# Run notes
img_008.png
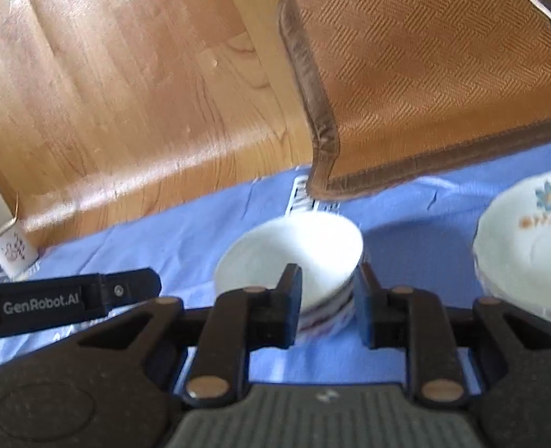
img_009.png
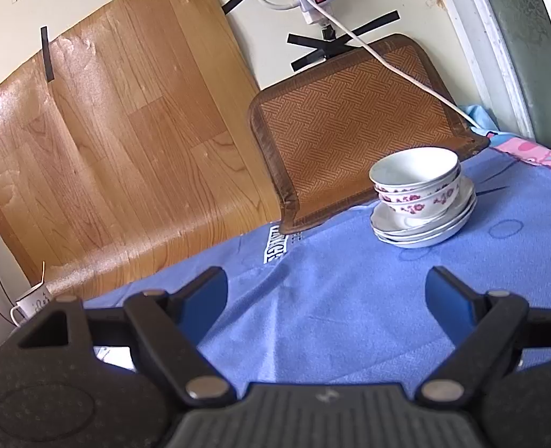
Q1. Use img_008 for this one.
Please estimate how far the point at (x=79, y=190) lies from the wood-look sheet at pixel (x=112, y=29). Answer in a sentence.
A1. The straight-line distance between the point at (x=79, y=190) and the wood-look sheet at pixel (x=112, y=29) is 31.4 centimeters.

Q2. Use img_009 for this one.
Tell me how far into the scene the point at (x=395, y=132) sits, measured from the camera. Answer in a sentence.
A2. The range from the camera to the point at (x=395, y=132) is 69.5 centimeters.

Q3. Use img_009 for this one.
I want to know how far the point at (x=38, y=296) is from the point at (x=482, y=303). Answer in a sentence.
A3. The estimated distance from the point at (x=482, y=303) to the point at (x=38, y=296) is 90.2 centimeters.

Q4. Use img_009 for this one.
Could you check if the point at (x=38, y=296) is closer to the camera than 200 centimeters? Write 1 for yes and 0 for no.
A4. 1

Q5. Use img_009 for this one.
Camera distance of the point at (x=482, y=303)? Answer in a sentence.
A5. The depth of the point at (x=482, y=303) is 9.1 centimeters.

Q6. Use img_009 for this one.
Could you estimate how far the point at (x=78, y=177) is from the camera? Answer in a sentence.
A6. From where the picture was taken, the point at (x=78, y=177) is about 80.4 centimeters away.

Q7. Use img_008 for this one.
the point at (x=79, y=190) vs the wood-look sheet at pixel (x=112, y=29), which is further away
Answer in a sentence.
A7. Comparing the wood-look sheet at pixel (x=112, y=29) and the point at (x=79, y=190), the more distant object is the point at (x=79, y=190).

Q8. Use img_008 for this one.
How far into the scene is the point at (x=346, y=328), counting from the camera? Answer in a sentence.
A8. The scene depth at the point at (x=346, y=328) is 24.0 centimeters.

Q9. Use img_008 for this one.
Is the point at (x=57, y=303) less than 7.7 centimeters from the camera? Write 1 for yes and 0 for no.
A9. 0

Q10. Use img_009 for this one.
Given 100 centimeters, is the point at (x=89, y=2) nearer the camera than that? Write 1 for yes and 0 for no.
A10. 1

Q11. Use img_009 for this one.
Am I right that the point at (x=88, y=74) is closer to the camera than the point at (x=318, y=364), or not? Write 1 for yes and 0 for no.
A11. 0

